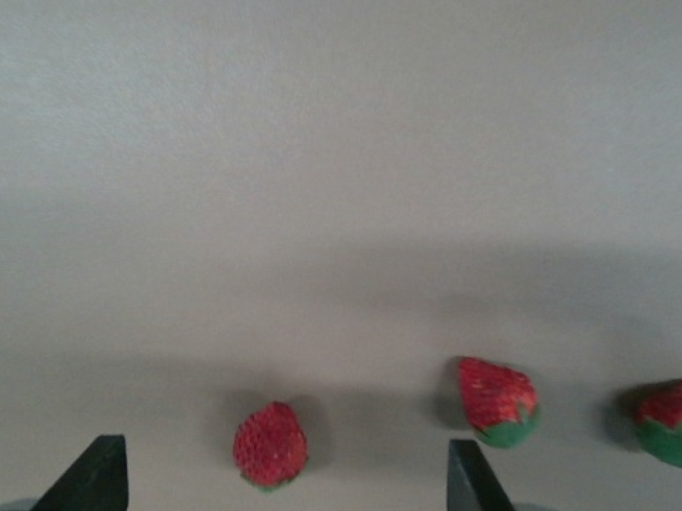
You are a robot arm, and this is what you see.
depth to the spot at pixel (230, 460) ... 25 centimeters
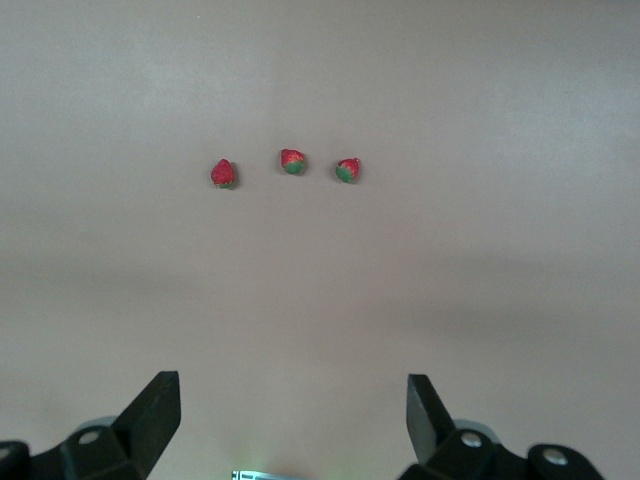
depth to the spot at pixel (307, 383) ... 63 centimeters
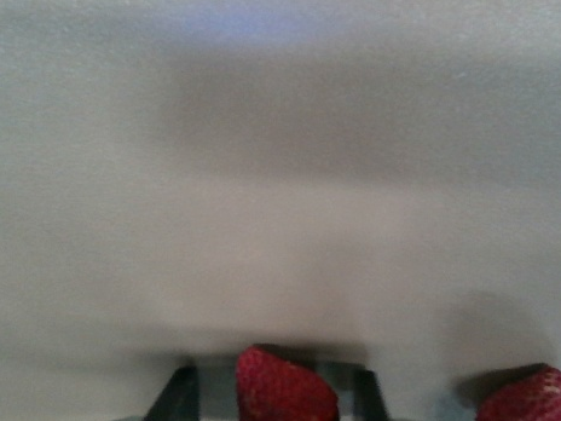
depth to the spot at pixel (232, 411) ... 16 centimeters
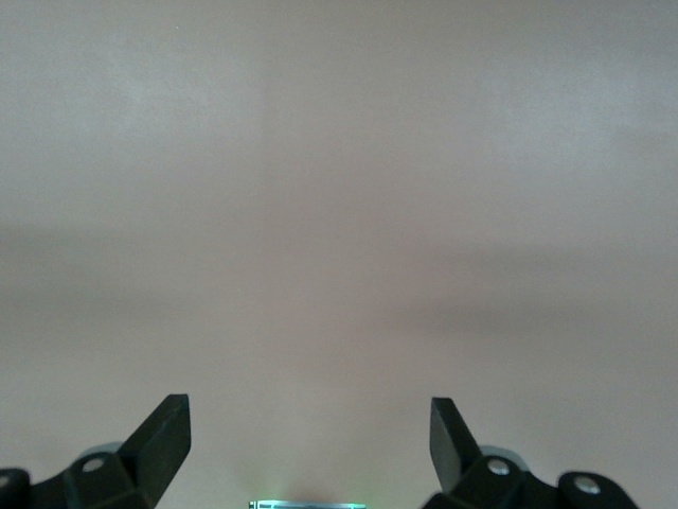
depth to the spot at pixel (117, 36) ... 50 centimeters
